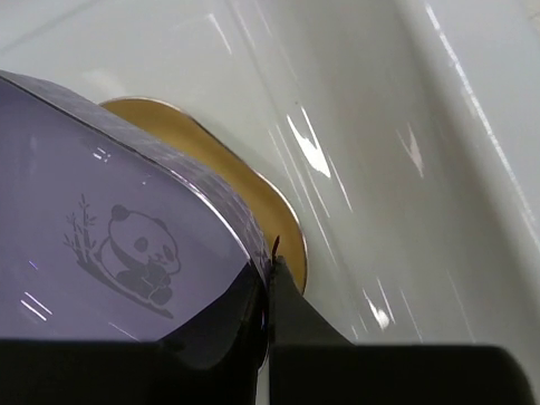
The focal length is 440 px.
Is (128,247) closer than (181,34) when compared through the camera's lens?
Yes

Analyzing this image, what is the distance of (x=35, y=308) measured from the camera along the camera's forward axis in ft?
0.610

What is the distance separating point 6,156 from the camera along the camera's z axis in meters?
0.169

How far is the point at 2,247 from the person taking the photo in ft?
0.599

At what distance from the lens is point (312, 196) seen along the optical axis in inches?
9.16

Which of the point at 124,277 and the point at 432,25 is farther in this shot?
the point at 432,25

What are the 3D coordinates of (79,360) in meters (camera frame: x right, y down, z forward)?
(-0.014, 0.012, 0.033)

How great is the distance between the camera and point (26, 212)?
0.177 meters

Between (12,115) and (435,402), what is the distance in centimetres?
17.5

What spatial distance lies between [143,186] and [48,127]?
4.1 centimetres

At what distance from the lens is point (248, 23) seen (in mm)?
243

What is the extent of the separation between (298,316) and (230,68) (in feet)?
0.603

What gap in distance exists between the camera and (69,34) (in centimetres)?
26.3

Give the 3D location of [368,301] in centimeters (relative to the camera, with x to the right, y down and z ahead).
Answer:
(5.2, 5.2, 22.6)

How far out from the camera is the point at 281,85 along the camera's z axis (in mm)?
238

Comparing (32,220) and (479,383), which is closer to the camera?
(479,383)

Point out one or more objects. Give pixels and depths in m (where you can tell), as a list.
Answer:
- plastic bin (454, 154): 0.224 m
- yellow plate (237, 182)
- purple plate (75, 232): 0.175 m

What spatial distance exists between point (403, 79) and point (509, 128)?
0.197ft
